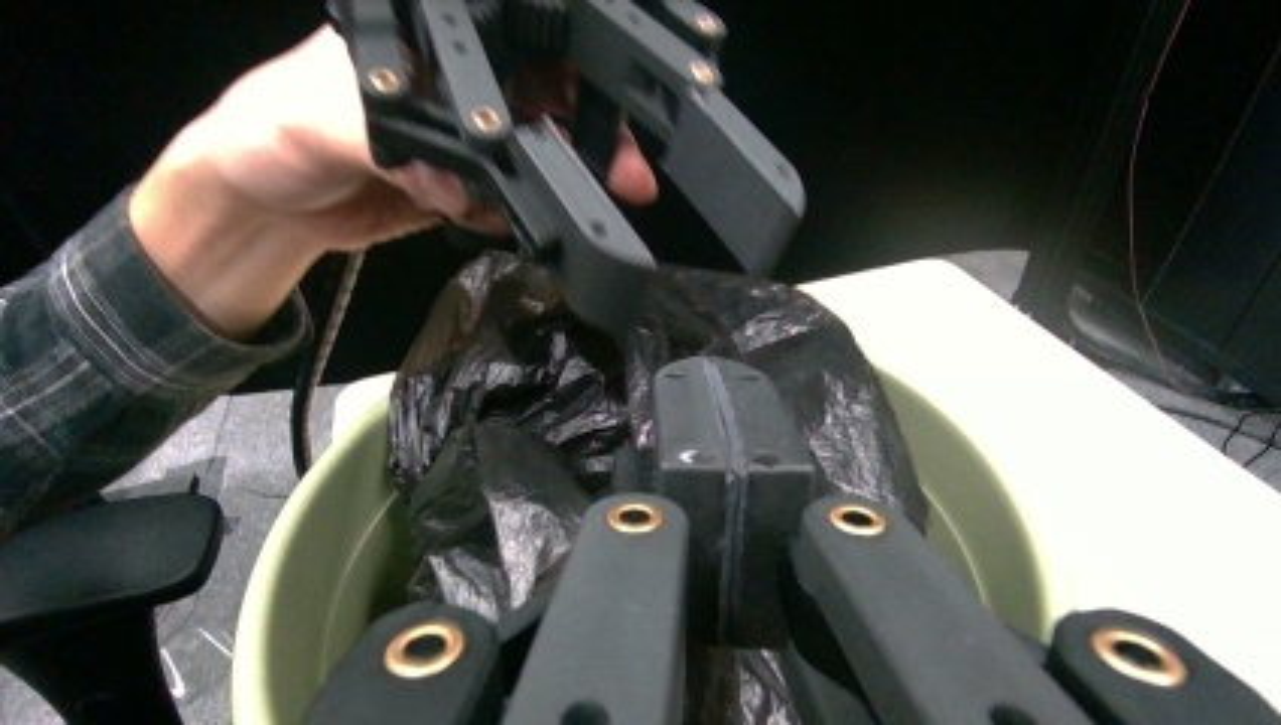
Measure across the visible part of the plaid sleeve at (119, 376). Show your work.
Actual size ≈ 8.0 cm
Opposite edges: (41, 268), (163, 437)
Size in the image = √((163 − 41)² + (437 − 268)²) = 208 px
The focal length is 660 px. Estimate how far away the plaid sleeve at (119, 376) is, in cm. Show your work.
Distance = focal length × actual size / size in the image = 660 × 8.0 / 208 = 25.4 cm
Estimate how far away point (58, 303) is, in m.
0.240
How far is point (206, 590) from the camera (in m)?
1.209
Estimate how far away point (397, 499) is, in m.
0.231
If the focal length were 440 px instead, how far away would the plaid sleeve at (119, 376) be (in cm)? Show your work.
Distance = focal length × actual size / size in the image = 440 × 8.0 / 208 = 16.9 cm
